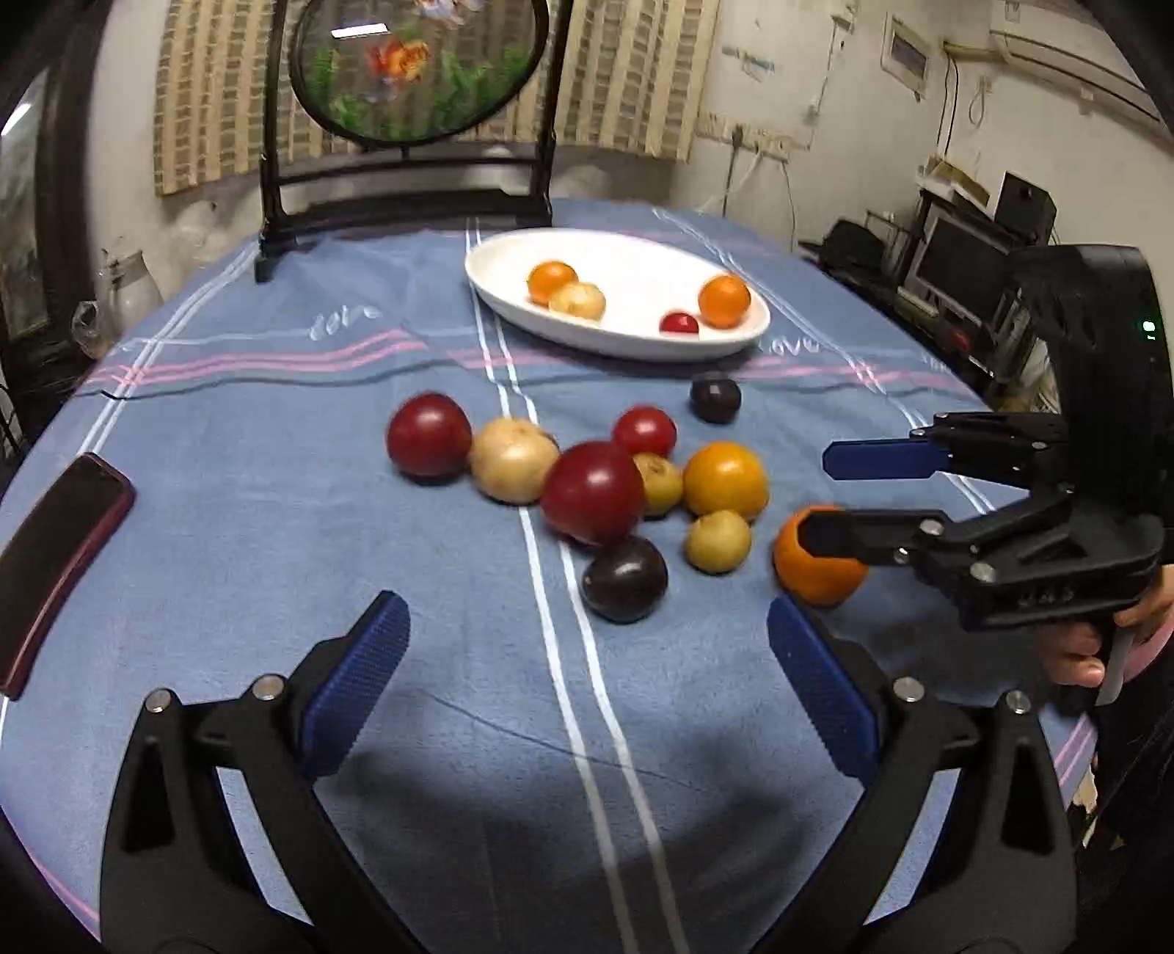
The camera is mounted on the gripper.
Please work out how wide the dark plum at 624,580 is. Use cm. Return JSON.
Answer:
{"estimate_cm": 2.9}
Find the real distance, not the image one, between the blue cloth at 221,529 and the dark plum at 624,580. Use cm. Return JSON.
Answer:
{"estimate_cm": 17.9}
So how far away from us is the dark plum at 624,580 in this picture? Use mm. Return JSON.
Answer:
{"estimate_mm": 150}
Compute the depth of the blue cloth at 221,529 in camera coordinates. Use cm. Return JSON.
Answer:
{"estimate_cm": 15.3}
